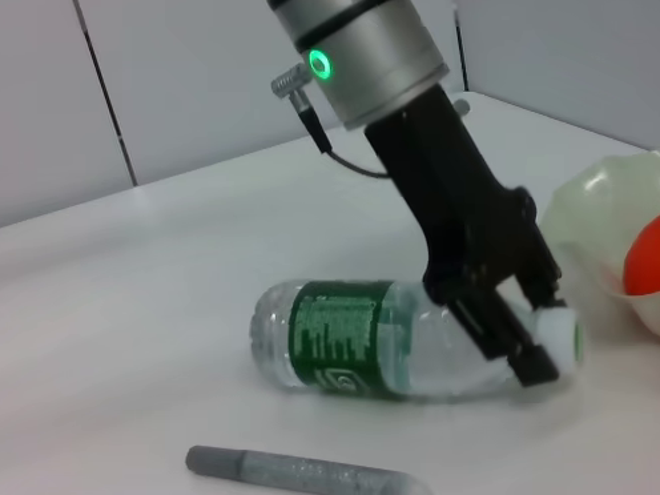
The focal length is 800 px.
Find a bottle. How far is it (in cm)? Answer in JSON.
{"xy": [355, 338], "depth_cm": 41.3}
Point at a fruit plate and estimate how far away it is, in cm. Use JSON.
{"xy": [598, 214], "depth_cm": 52.9}
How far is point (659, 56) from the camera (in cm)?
65.2
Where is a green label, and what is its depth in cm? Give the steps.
Pixel: (334, 314)
Edge pixels: (338, 391), (340, 282)
Size in the image = √((340 - 338)² + (391 - 282)²) = 109 px
Actual size ≈ 5.7 cm
Depth = focal length · actual size / size in the image = 800 · 5.7 / 109 = 41.8 cm
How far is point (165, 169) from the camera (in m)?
0.876
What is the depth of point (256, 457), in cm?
39.7
